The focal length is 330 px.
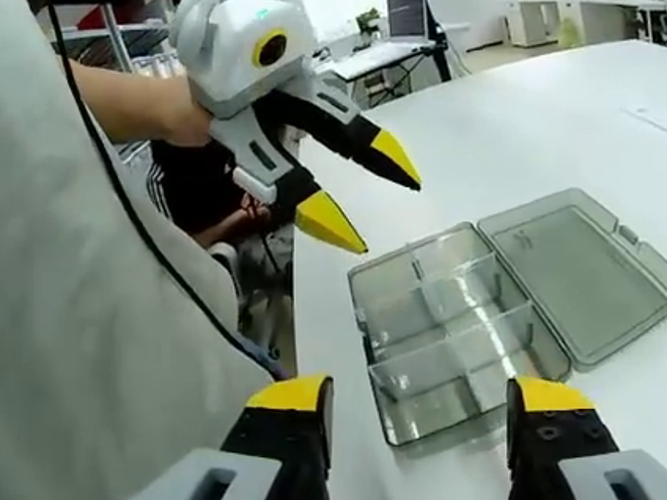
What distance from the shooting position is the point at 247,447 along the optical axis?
0.068 m

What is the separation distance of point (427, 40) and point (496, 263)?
796mm

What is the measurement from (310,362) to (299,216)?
15.7cm

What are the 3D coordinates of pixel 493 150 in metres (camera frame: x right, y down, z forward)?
(0.227, -0.146, 0.425)

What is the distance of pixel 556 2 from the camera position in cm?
256.5

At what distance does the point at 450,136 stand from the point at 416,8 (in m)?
0.541

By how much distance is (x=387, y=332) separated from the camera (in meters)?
0.261

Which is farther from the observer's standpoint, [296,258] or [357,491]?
[296,258]

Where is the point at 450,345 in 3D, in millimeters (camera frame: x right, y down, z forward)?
(71, 61, 194)

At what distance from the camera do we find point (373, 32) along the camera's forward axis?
8.002ft

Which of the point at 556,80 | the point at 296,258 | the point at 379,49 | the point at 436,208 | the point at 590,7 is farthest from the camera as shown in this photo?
the point at 590,7

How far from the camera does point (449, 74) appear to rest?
93.4cm

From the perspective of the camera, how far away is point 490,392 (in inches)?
7.81

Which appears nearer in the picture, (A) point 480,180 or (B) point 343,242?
(B) point 343,242

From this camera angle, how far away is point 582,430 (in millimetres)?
58

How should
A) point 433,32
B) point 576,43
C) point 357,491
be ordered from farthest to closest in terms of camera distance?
point 576,43 > point 433,32 > point 357,491

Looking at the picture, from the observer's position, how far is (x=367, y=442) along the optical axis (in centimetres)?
21.5

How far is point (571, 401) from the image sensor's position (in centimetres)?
7.0

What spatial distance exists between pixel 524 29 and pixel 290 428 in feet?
15.995

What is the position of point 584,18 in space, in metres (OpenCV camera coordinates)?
(2.516, -2.526, 2.119)

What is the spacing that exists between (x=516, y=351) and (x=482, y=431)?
67mm

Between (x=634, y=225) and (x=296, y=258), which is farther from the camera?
(x=296, y=258)

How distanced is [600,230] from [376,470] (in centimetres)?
27.4
